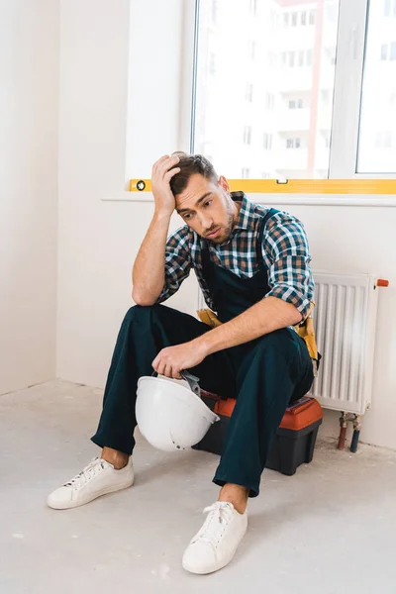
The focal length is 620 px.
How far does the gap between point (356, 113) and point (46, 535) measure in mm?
1604

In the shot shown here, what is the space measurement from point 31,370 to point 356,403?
128 cm

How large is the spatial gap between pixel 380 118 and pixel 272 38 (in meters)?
0.52

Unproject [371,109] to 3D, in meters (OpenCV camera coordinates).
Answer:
(0.58, -0.63, 2.09)

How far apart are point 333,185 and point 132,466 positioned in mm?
1061

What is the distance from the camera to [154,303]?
1604 millimetres

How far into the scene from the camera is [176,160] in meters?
1.53

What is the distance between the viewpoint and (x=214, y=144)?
2.45 meters

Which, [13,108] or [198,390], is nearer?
[198,390]

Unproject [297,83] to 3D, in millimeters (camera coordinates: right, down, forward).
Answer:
(356, -763, 2229)

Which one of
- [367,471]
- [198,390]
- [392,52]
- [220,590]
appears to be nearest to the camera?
[220,590]

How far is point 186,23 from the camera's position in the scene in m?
2.45

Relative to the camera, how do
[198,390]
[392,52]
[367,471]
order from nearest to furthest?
[198,390]
[367,471]
[392,52]

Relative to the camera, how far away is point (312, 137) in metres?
2.21

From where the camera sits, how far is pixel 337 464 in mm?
1779

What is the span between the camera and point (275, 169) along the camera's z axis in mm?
2297

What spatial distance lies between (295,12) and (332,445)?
4.90 ft

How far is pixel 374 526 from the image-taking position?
4.63 feet

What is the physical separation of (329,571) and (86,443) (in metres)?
0.90

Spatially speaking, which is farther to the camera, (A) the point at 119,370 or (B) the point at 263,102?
(B) the point at 263,102

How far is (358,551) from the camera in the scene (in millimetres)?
1294

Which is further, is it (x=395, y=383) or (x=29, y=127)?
(x=29, y=127)

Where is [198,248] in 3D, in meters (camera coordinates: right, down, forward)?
(0.00, -0.13, 1.66)
